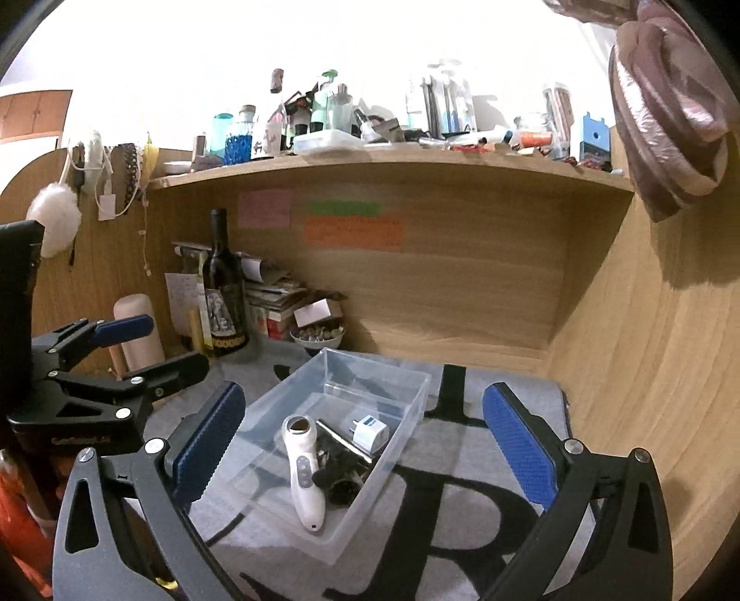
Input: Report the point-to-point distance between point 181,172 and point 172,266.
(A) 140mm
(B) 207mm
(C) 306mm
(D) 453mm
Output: (B) 207mm
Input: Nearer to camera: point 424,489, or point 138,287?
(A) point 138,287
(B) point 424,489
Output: (B) point 424,489
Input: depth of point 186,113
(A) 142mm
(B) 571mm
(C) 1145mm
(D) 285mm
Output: (B) 571mm
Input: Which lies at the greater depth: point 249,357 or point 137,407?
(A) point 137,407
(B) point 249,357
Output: (B) point 249,357
